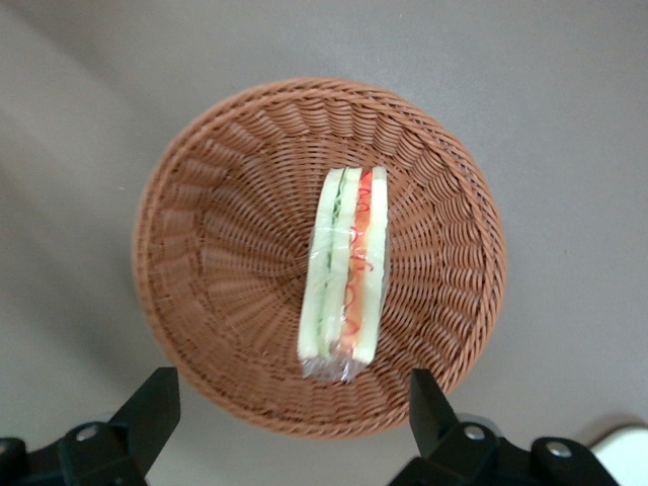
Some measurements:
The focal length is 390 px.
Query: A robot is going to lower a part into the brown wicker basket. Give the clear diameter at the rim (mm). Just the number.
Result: 274
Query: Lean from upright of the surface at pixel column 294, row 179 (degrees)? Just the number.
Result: 78
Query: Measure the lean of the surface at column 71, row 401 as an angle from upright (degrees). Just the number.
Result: 90
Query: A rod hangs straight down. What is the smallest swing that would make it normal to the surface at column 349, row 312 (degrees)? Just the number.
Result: 35
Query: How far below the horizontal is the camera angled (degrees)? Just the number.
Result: 77
